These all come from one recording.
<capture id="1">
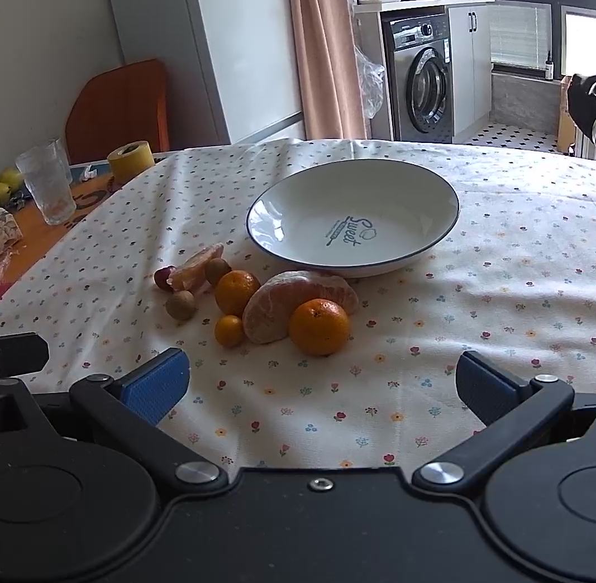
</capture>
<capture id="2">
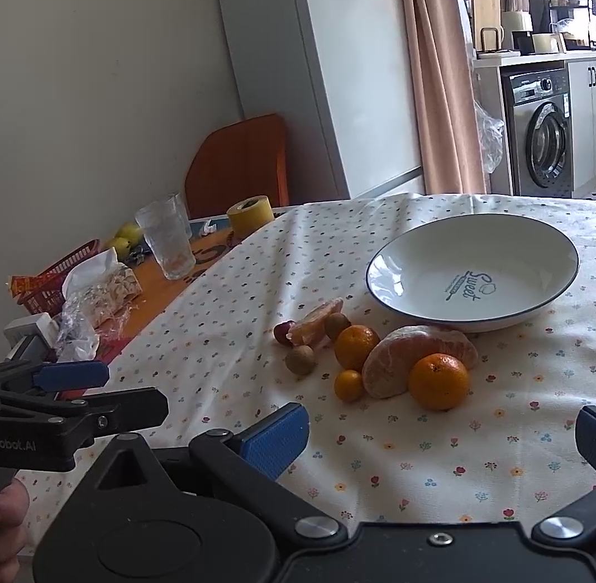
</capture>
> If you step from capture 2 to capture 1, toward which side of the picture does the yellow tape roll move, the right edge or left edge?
left edge
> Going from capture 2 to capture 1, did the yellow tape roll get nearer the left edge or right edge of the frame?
left edge
